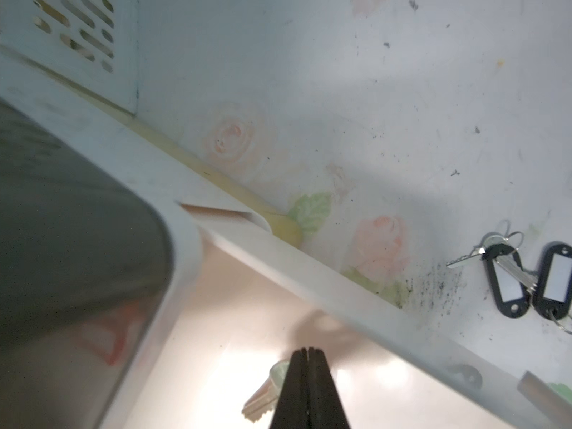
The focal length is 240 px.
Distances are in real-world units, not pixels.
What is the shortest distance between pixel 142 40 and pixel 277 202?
0.193 m

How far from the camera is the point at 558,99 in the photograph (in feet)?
0.510

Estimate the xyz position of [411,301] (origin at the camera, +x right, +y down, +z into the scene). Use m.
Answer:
(0.095, 0.062, 0.175)

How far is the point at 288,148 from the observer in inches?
7.95

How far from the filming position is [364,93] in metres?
0.188

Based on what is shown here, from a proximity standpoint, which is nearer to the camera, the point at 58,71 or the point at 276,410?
the point at 276,410

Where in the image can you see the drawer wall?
(327, 282)

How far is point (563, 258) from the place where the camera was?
0.150 metres

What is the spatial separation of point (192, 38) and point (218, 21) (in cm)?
2.7

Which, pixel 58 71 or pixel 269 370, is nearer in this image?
pixel 269 370

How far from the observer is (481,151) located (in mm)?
166

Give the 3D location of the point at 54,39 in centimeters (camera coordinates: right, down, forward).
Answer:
(-15.5, -10.9, 17.8)

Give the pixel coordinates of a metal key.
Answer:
(262, 400)

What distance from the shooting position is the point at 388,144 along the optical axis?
18.3 cm

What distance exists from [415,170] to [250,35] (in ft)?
0.570

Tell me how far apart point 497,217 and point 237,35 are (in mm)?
247

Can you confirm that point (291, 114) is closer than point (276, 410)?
No

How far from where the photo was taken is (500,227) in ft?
0.530

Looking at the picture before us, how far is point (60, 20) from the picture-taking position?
182 millimetres
